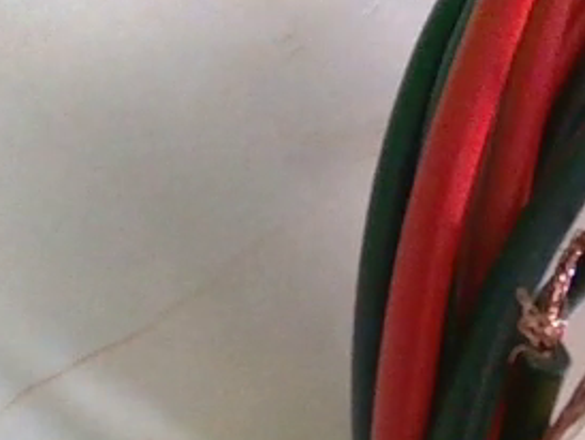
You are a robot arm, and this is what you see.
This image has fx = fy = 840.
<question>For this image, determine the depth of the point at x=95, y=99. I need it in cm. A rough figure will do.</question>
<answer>10 cm.</answer>
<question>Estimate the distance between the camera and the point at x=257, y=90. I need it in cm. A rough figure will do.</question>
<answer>10 cm.</answer>
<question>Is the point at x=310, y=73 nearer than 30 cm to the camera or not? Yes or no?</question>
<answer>Yes.</answer>
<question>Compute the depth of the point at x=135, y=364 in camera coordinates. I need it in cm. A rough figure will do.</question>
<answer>11 cm.</answer>
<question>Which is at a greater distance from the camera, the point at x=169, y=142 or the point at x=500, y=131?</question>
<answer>The point at x=169, y=142.</answer>
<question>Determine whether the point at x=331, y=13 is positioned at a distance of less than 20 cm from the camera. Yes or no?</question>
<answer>Yes.</answer>
